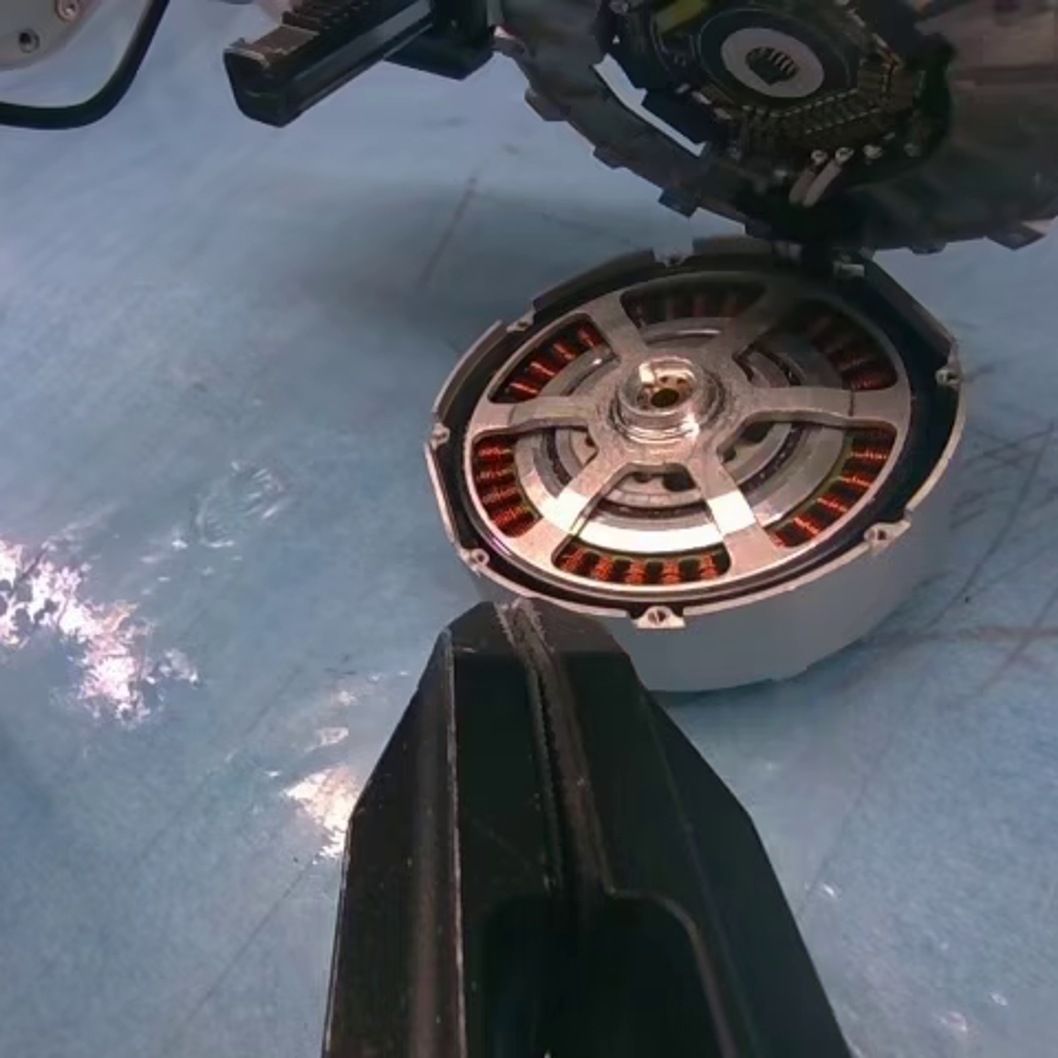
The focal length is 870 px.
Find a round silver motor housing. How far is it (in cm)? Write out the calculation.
Location: (642, 541)
Edges: (440, 510), (962, 423)
Apparent span = sqrt((962 - 440)^2 + (510 - 423)^2) = 529 px
Real span ≈ 8.5 cm
Distance = focal length * real span / apparent span = 870 * 8.5 / 529 = 14.0 cm
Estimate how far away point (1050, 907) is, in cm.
12.5
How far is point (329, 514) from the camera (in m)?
0.22
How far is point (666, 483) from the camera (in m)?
0.15
